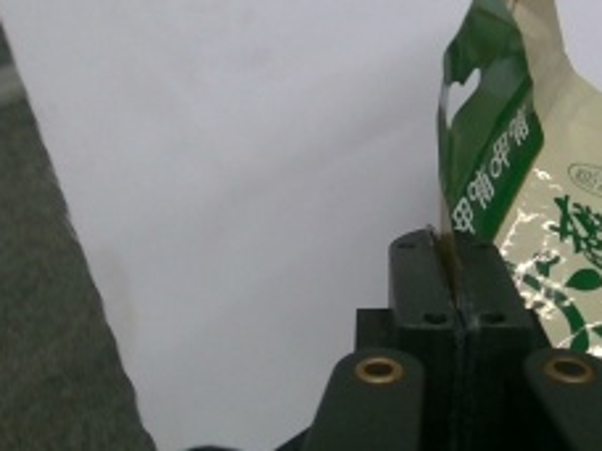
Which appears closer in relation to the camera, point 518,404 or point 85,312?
point 518,404

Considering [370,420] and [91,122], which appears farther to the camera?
[91,122]

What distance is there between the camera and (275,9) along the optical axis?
239mm

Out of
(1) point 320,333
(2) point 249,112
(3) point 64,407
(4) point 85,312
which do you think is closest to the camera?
(1) point 320,333

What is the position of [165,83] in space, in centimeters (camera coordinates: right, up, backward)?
(-5.0, 5.3, -22.3)

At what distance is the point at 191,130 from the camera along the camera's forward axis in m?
0.208

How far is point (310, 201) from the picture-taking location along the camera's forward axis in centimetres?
18.4

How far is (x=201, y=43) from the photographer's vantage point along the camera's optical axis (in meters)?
0.233

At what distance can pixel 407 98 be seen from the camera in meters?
0.203

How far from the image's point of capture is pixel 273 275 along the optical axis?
17.2cm

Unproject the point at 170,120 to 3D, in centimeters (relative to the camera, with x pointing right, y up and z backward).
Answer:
(-4.5, 3.7, -21.2)

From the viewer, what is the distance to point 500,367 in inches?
3.01

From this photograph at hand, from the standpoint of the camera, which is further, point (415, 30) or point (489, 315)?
point (415, 30)

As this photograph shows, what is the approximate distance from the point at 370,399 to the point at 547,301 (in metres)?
0.101

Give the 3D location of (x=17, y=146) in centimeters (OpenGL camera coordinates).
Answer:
(-49.2, 13.8, -108.3)

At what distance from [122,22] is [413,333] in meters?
0.212

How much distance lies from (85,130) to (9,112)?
41.04 inches

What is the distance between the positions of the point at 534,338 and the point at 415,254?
0.036 meters

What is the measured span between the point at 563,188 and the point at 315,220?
0.253ft

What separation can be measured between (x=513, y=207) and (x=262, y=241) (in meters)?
0.077

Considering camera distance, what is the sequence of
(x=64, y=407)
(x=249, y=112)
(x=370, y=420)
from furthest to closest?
(x=64, y=407)
(x=249, y=112)
(x=370, y=420)

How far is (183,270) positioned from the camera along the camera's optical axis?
0.581 ft

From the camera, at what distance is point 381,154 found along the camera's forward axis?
0.191 metres
